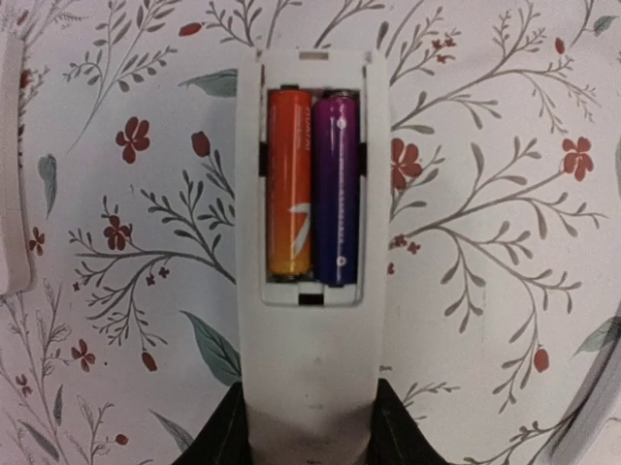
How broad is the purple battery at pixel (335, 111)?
1.0 cm
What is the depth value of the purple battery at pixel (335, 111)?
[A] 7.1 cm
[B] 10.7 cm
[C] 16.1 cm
A
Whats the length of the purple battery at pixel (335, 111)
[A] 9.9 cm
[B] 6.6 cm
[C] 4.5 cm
C
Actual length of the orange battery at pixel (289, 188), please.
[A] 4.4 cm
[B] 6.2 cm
A
